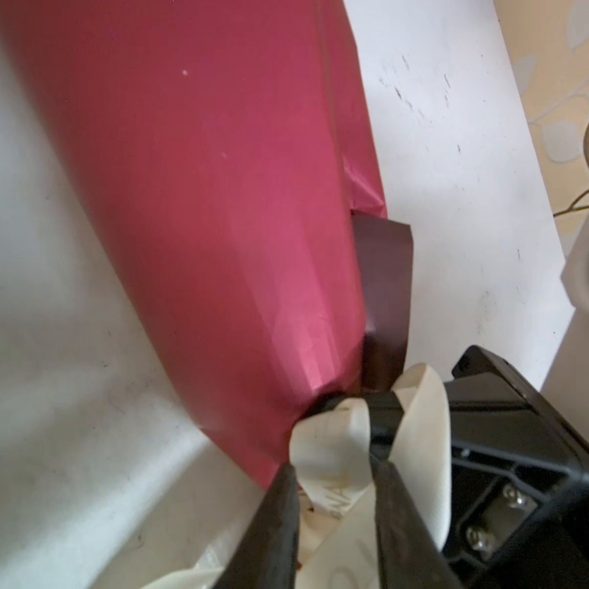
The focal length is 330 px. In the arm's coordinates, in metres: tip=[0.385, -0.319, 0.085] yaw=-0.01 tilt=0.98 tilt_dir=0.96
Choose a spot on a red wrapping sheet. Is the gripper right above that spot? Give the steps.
Red wrapping sheet: at (201, 105)
Spot straight below the gripper: (332, 482)
Gap right in the image ≈ -0.053 m
Gap up in the image ≈ 0.081 m
Image right, in the arm's axes = (cos(yaw), sin(yaw)) = (cos(-0.01), sin(-0.01)) = (1.000, -0.010)
Image up, in the arm's axes = (-sin(yaw), cos(yaw)) = (0.010, 1.000)
Move = gap right · image right + gap up · image up = -0.053 · (1.000, -0.010) + 0.081 · (0.010, 1.000) = (-0.052, 0.082) m
Goal = tip + move = (0.385, -0.319) + (-0.052, 0.082) = (0.333, -0.237) m
Distance to move = √((-0.052)² + 0.082²) = 0.097 m
Lined up (within 0.02 m)? 0.097 ≥ 0.02, so no
